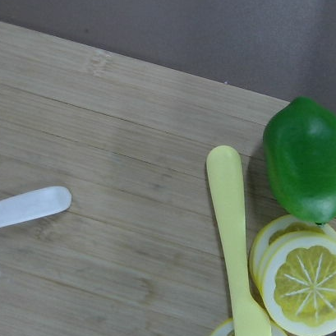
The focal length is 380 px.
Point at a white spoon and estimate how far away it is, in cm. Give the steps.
Location: (5, 213)
Opposite edges: (4, 199), (11, 224)
Size in the image = sqrt((11 - 4)^2 + (224 - 199)^2) = 26 px
Physical size ≈ 1.6 cm
Depth = focal length * physical size / size in the image = 380 * 1.6 / 26 = 23.4 cm
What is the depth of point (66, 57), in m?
0.258
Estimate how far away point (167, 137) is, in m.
0.253
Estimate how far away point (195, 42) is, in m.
0.273
